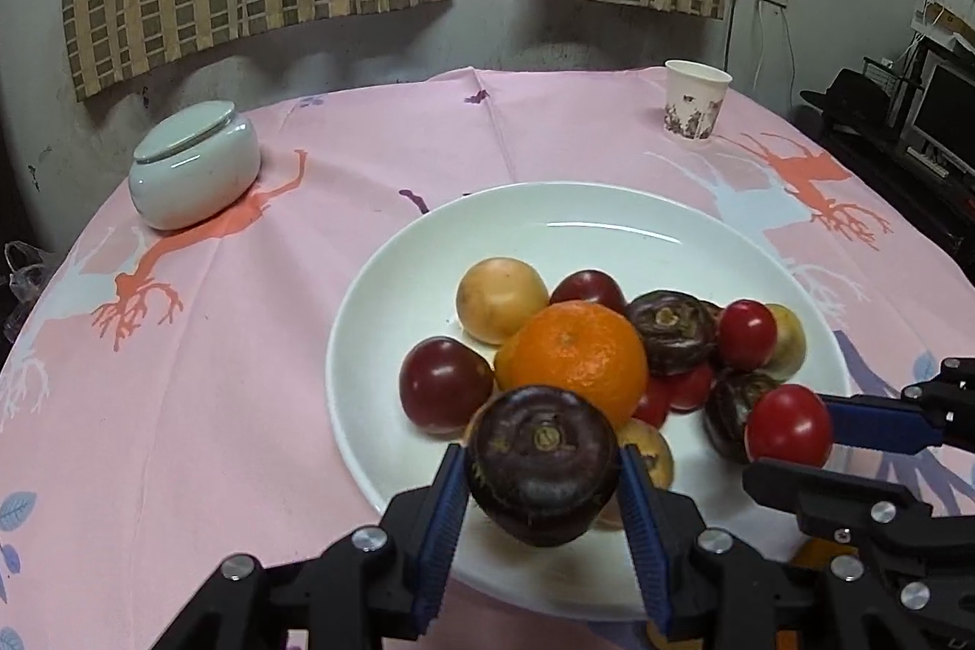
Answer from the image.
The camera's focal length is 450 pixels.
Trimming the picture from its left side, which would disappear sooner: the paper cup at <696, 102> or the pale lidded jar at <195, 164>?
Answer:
the pale lidded jar
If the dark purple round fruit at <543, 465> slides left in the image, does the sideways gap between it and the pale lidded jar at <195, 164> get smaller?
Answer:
yes
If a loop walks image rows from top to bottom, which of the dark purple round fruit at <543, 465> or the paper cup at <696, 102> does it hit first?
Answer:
the paper cup
